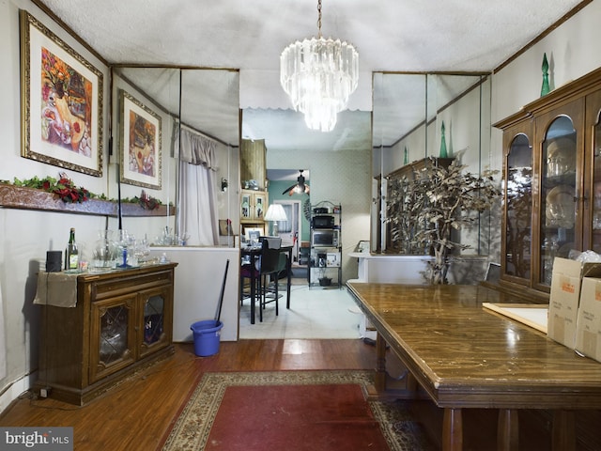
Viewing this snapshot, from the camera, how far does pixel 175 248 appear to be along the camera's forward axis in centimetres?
305

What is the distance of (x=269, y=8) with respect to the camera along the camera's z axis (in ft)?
7.12

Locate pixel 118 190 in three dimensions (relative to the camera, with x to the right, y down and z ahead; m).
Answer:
(-1.75, -0.34, 2.92)

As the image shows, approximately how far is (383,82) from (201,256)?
8.44 ft

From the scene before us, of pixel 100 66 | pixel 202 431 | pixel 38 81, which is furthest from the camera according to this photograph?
pixel 100 66

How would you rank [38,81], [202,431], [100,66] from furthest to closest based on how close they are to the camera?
[100,66] → [38,81] → [202,431]

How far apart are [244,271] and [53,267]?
2.34m

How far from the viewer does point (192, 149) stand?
3.29 meters

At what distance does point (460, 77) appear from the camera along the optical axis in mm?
3107

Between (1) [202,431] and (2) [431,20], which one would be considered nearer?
(1) [202,431]

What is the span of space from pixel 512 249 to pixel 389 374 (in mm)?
1298

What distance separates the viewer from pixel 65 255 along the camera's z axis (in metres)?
2.30

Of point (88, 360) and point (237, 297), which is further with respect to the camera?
point (237, 297)

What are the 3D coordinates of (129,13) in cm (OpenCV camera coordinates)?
(-126, -155, 223)

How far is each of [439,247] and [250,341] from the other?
6.84ft

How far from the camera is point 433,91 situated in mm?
3176

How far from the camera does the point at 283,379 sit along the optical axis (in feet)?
7.75

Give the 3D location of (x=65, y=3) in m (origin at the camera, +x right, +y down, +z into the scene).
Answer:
(-1.64, -1.55, 2.12)

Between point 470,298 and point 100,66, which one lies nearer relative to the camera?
point 470,298

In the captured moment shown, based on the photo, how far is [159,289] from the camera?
2602 millimetres

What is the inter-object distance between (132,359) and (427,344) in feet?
7.35

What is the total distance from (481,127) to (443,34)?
105 centimetres

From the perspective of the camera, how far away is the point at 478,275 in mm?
3049
